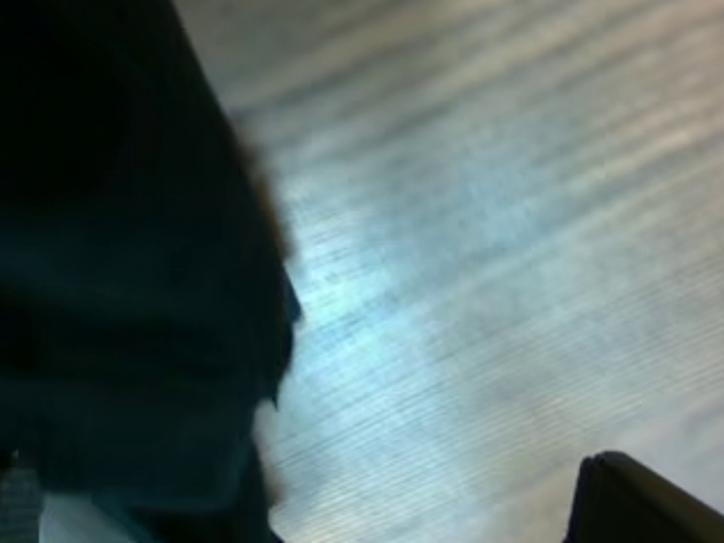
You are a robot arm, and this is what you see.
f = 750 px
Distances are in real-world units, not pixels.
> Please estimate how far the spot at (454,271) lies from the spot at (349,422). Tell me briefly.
It's about 60 millimeters.
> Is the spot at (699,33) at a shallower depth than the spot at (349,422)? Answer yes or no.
Yes
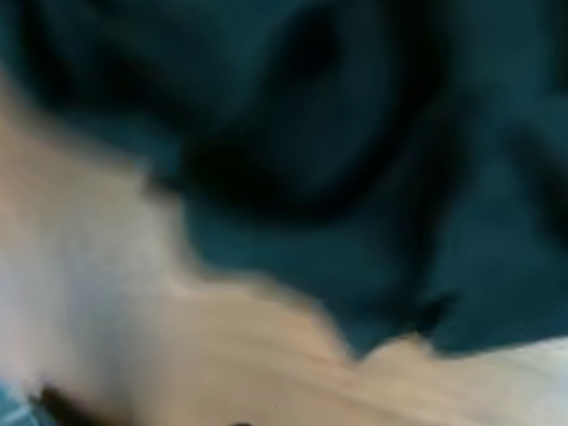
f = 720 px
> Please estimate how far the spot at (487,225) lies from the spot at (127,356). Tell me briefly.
It's about 438 millimeters.
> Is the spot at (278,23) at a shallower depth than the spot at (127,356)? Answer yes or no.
Yes
